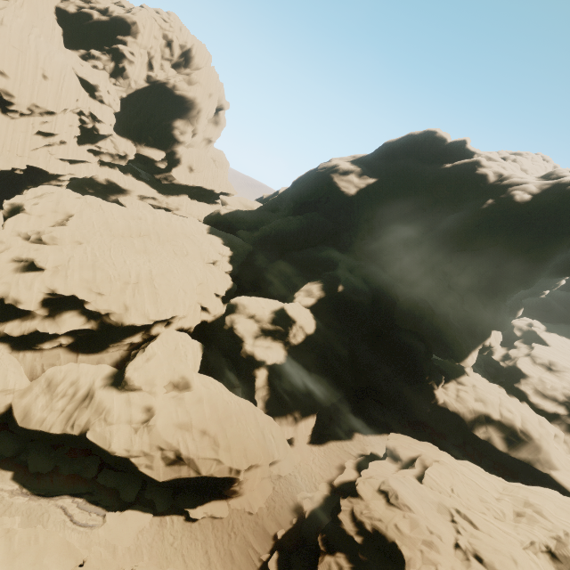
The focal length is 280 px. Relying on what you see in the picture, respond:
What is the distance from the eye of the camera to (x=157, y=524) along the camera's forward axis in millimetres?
19078

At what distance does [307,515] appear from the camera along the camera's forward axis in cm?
2069

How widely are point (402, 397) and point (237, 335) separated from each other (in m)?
21.8

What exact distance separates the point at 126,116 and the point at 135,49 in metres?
15.5

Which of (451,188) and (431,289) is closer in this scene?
(431,289)

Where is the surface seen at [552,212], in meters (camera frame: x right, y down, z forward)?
(30.34, -8.23, 32.31)

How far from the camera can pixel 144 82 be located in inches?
2564

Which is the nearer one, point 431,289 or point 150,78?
point 431,289

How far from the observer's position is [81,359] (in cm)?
2459

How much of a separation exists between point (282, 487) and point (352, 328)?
17.3 m

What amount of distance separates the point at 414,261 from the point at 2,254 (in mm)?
45654

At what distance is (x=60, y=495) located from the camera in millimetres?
19078

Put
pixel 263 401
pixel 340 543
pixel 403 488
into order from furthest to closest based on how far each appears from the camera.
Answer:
pixel 263 401 > pixel 403 488 > pixel 340 543

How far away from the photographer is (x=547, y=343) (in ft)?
140

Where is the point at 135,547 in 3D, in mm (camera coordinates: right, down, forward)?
(-9226, 16221, 17625)

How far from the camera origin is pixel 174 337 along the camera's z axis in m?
26.1

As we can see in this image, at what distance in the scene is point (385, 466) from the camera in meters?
23.6

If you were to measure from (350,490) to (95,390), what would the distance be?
2179 centimetres

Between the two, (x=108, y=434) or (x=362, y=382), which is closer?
(x=108, y=434)

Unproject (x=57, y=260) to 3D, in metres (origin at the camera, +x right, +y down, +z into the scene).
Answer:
(-21.28, -2.29, 26.66)

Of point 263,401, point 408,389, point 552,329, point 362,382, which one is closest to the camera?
point 263,401

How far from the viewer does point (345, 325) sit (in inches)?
1293

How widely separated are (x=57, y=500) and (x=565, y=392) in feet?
172
